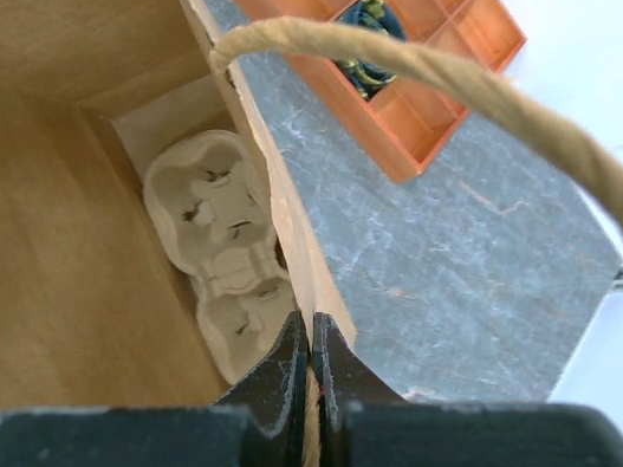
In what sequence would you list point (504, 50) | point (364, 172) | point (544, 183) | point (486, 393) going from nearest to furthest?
point (364, 172) < point (486, 393) < point (504, 50) < point (544, 183)

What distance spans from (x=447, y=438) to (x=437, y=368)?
20.72 inches

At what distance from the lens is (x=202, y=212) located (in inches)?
13.90

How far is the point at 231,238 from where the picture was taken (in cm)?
34.8

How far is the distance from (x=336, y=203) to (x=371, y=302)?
0.11 metres

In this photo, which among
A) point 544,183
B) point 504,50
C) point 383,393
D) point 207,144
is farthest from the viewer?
point 544,183

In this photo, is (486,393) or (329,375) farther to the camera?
(486,393)

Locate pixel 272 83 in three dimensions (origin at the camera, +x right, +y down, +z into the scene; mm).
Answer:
(-40, -153, 480)

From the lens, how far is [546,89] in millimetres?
613

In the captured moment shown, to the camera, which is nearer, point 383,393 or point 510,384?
point 383,393

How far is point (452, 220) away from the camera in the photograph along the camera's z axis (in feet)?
1.83

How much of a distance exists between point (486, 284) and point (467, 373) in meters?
0.11

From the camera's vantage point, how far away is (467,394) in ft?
1.75

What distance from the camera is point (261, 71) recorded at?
0.48 metres

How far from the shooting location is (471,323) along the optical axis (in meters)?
0.55

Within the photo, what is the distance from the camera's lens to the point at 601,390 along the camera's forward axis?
0.58 metres

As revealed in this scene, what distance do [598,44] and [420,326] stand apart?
0.39m

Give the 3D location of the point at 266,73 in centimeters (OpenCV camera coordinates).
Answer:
(-4.6, -16.2, 47.9)

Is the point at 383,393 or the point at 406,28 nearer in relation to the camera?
the point at 383,393

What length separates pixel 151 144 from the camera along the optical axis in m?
0.35

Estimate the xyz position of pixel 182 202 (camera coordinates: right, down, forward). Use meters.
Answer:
(-0.098, -0.023, 0.354)

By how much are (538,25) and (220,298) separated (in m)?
0.51

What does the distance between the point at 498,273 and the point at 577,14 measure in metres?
0.31
